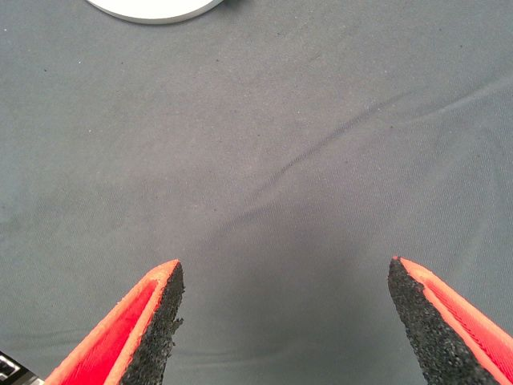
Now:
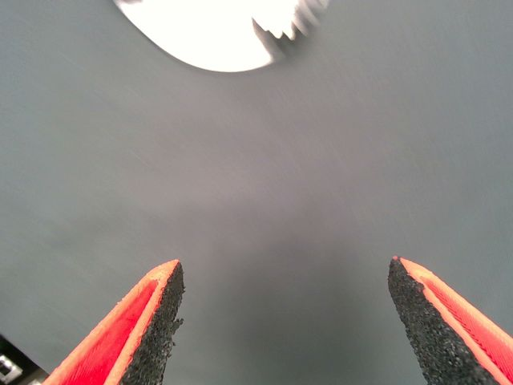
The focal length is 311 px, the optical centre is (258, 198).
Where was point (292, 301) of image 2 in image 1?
[259, 262]
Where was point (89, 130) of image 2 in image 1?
[25, 97]
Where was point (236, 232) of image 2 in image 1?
[193, 193]
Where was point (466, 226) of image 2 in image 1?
[435, 168]
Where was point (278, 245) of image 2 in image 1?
[239, 204]
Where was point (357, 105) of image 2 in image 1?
[309, 46]
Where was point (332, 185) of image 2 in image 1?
[290, 135]
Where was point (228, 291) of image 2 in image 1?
[190, 257]
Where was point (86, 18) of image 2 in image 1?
out of view
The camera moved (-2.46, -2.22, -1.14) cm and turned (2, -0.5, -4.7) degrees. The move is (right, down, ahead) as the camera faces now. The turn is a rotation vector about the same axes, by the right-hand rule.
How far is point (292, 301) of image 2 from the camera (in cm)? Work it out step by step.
In image 1: (259, 262)
Lens distortion: small
Without the rotation = (259, 262) rotated by (-2, 0.5, 4.7) degrees = (256, 273)
Parallax in x = 256 - 292 = -36 px
Pixels from centre = 256 - 258 = -2 px
Depth = (focal length · move right - pixels from centre · move ahead) / parallax = (311 · (-2.46) - (-2) · (-1.14)) / (-36) = (-765.06 - 2.28) / (-36) = -767.34 / (-36) = 21.3 cm
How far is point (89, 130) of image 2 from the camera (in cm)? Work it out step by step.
In image 1: (25, 97)
Lens distortion: small
Without the rotation = (25, 97) rotated by (-2, 0.5, 4.7) degrees = (40, 91)
Parallax in x = 40 - 89 = -49 px
Pixels from centre = 40 - 258 = -218 px
Depth = (focal length · move right - pixels from centre · move ahead) / parallax = (311 · (-2.46) - (-218) · (-1.14)) / (-49) = (-765.06 - 248.52) / (-49) = -1013.58 / (-49) = 20.7 cm
